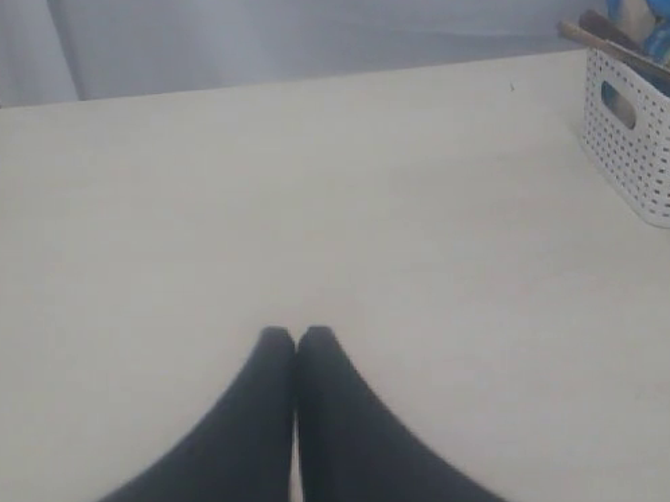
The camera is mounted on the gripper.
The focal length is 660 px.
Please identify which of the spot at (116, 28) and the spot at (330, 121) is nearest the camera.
The spot at (330, 121).

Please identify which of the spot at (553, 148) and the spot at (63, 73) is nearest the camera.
The spot at (553, 148).

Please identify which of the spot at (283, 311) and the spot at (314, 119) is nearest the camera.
The spot at (283, 311).

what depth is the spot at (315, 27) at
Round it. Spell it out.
Seventy-three centimetres.

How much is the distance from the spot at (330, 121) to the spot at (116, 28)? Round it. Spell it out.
Thirty-one centimetres.

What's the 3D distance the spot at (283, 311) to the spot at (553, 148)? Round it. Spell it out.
Twenty-seven centimetres.

